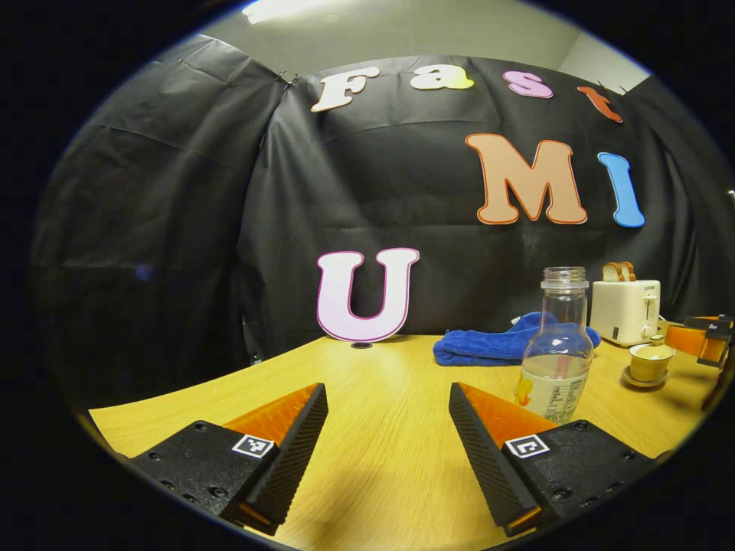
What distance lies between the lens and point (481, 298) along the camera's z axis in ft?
2.094

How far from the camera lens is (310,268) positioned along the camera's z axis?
30.03 inches

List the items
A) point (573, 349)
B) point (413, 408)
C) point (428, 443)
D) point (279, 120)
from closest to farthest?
point (573, 349)
point (428, 443)
point (413, 408)
point (279, 120)

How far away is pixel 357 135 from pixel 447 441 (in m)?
0.904

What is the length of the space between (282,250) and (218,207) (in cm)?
27.6

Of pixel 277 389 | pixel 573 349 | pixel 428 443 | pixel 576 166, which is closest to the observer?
pixel 573 349

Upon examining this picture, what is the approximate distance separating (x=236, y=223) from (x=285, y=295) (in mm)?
327

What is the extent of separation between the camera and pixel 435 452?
172 millimetres

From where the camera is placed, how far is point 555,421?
112 mm

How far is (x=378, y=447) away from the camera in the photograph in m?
0.192

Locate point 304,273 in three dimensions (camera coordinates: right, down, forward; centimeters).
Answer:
(-19.9, -0.7, 75.5)

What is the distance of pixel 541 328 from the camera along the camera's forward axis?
14.4cm

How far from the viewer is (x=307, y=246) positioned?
762 mm

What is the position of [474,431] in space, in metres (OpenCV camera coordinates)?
(0.046, 0.080, 0.082)

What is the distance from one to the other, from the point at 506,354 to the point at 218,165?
0.969m

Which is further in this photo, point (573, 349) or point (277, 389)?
point (277, 389)

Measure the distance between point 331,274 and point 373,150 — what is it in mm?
471

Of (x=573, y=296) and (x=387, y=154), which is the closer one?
(x=573, y=296)

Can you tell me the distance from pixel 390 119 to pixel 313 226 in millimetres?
490

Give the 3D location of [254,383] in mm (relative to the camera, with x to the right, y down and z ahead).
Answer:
(-197, 204, 350)

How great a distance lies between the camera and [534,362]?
134mm

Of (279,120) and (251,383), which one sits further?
(279,120)

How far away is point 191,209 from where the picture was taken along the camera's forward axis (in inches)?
21.92
